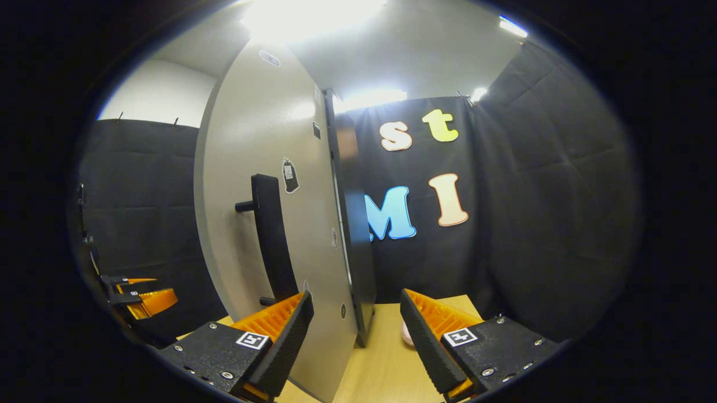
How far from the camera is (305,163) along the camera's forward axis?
275 millimetres

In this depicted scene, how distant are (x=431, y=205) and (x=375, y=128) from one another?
603 mm

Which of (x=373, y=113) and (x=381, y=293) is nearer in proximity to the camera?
(x=381, y=293)

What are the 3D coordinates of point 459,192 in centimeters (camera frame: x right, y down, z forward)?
(50.2, -5.4, 83.0)

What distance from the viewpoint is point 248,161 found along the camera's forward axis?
0.146 m

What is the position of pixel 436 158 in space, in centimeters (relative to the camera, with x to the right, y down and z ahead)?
(41.1, -26.1, 90.4)

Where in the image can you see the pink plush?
[406, 333]

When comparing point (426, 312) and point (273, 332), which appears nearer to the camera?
point (273, 332)

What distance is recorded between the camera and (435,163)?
0.898m

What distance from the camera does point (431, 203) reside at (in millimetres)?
856

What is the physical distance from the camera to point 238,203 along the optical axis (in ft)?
0.405

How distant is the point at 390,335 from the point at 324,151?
2.176 feet

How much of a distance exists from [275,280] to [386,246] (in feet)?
2.554

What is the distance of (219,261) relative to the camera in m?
0.096

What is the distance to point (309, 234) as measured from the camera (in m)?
0.253

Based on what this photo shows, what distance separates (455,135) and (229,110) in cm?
108.3

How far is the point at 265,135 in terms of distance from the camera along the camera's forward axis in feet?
0.580

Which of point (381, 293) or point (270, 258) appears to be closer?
point (270, 258)
